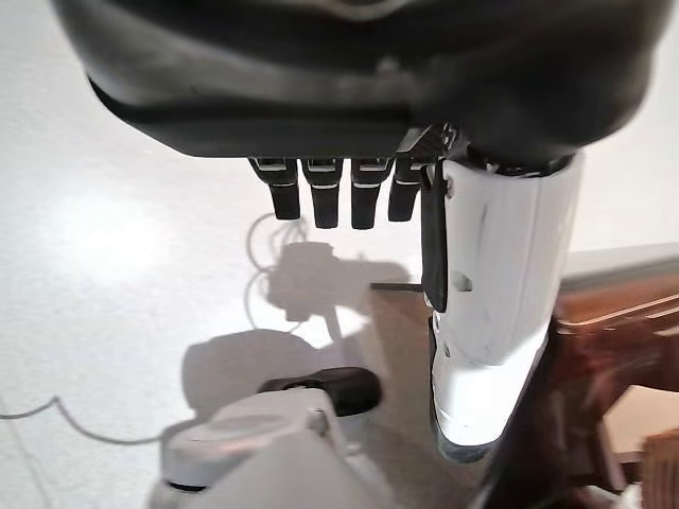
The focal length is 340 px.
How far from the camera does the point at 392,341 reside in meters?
0.55

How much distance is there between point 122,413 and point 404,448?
0.41m

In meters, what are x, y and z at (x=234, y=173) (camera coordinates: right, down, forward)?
(-0.191, -0.127, 0.575)

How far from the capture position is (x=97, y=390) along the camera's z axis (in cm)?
48.0

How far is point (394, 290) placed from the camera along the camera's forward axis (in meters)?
0.57

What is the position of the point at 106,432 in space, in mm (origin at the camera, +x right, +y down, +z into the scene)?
(-334, 251, 472)

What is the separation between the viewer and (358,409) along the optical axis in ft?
1.68

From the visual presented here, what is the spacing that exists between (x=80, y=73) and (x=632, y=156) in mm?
1010

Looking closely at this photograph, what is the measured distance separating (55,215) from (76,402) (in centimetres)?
27.6

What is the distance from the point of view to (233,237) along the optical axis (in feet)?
1.81

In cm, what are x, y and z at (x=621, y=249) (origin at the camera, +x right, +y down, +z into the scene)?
(48.8, 0.0, 61.6)

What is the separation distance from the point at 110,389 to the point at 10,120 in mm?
457

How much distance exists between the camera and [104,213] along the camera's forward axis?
53.2cm

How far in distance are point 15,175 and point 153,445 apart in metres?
0.46

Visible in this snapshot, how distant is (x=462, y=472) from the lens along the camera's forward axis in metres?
0.53

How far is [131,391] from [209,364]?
0.11 m

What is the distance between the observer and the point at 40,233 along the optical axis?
0.51m

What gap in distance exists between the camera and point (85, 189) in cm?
53.6
